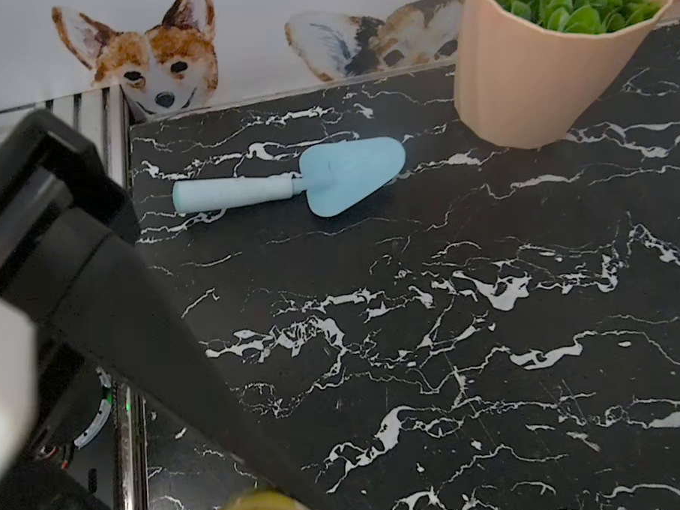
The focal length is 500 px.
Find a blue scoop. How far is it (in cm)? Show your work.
Location: (347, 169)
Edge pixels: (204, 212), (404, 159)
Size in pixels = √((404 − 204)² + (212 − 159)²) = 207 px
Actual size ≈ 17.2 cm
Distance from the camera = focal length × actual size / size in pixels = 500 × 17.2 / 207 = 41.5 cm
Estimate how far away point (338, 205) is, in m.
0.420
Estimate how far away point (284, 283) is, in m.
0.406
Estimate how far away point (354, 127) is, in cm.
46.4
